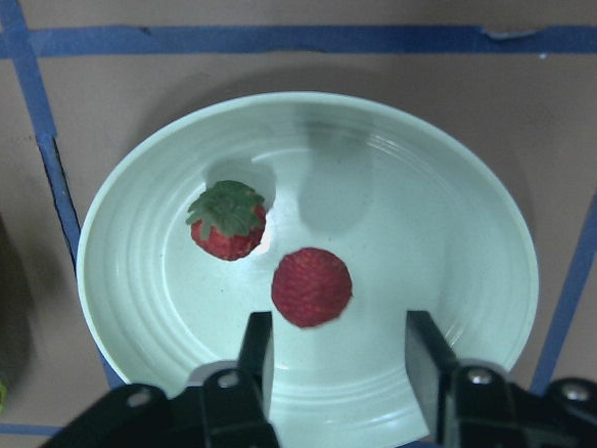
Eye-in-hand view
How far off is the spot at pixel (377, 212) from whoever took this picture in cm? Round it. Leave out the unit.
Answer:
20
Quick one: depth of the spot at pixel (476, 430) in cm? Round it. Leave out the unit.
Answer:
8
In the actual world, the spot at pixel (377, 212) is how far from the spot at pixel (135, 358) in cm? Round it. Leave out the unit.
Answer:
14
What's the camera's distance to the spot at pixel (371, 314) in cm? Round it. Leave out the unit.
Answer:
23
